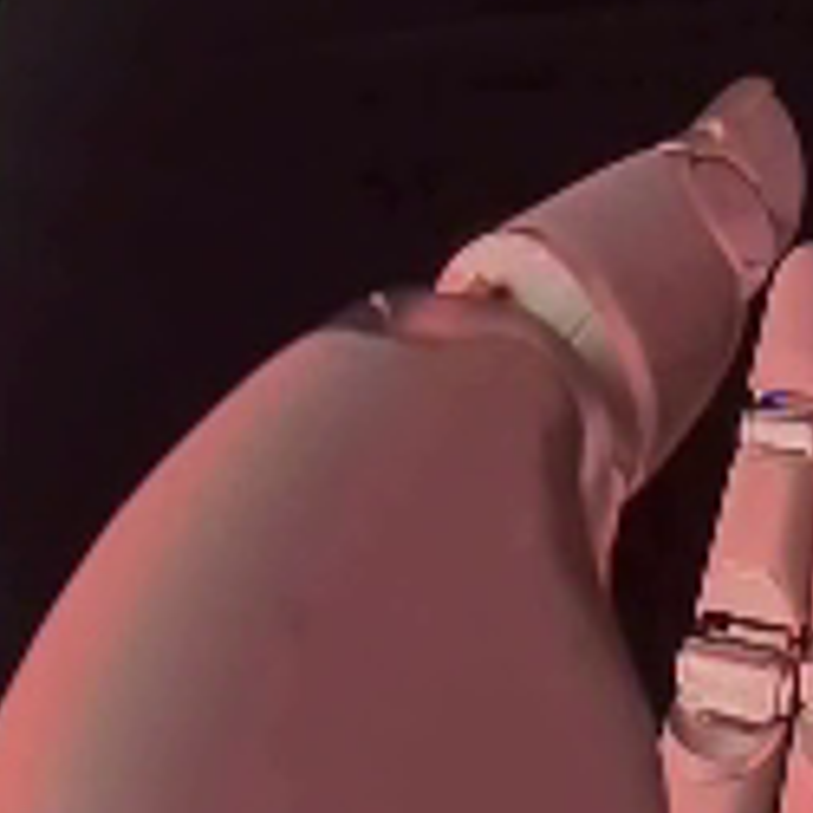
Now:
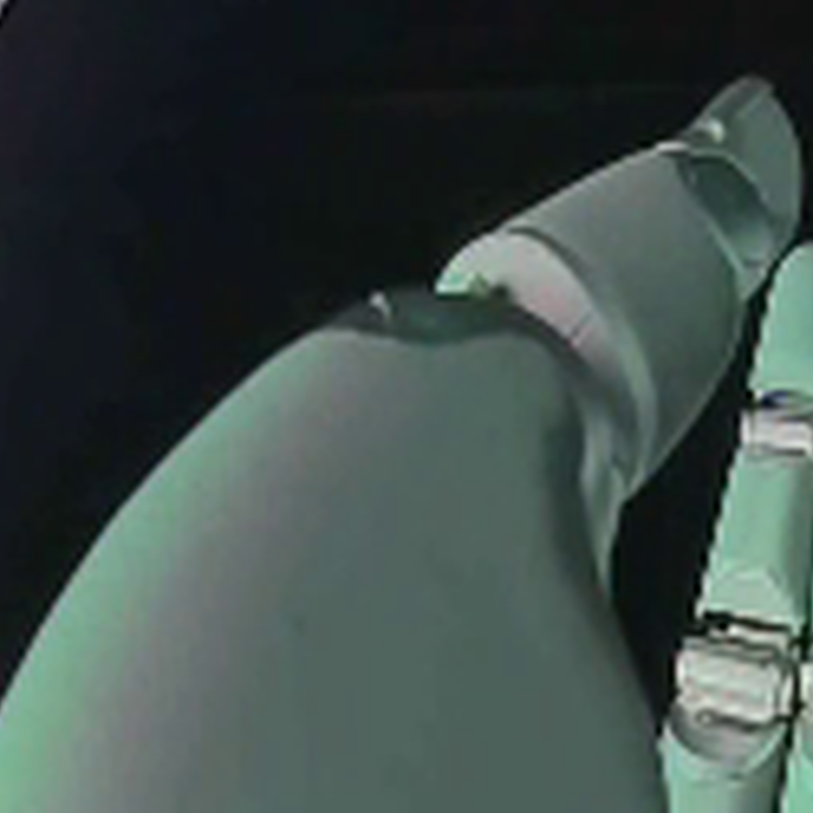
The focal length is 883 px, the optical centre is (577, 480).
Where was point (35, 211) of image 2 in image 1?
[43, 177]
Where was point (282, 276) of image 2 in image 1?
[295, 218]
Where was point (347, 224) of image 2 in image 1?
[352, 174]
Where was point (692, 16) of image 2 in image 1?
out of view
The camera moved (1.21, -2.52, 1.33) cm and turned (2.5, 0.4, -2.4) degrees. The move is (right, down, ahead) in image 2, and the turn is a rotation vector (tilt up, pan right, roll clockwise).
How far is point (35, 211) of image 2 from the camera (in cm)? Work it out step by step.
Match in image 1: (43, 177)
Lens distortion: too large to triangulate
Depth: about 109.0 cm
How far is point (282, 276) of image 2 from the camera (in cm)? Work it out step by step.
Match in image 1: (295, 218)
Lens distortion: too large to triangulate
Depth: about 89.1 cm
